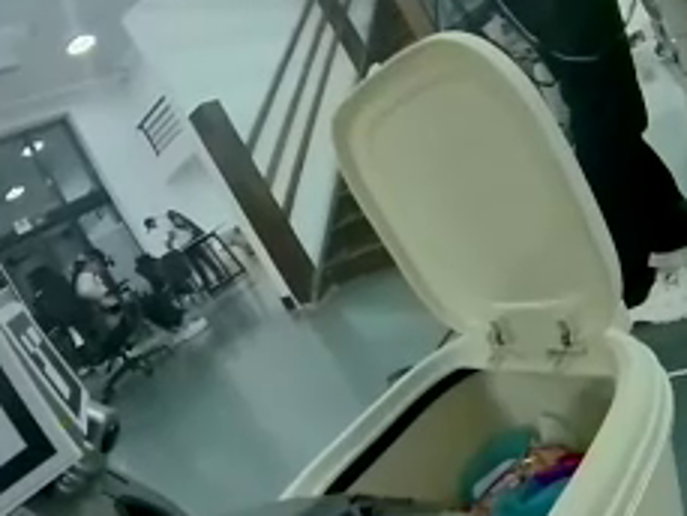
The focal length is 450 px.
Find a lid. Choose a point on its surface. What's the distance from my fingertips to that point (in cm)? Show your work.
Where the fingertips would meet: at (321, 486), depth ≈ 10.7 cm
Lid: at (457, 163), depth ≈ 32.4 cm
Forward = object depth - fingertip depth = 32.4 - 10.7 = 21.7 cm
Right of the fingertips ≈ 8.7 cm
Down from the fingertips ≈ -13.5 cm
Total distance = sqrt(forward^2 + right^2 + down^2) = sqrt(21.7^2 + 8.7^2 + (-13.5)^2) = 27.0 cm
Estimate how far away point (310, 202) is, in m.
2.930
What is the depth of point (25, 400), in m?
0.154
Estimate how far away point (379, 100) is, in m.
0.337
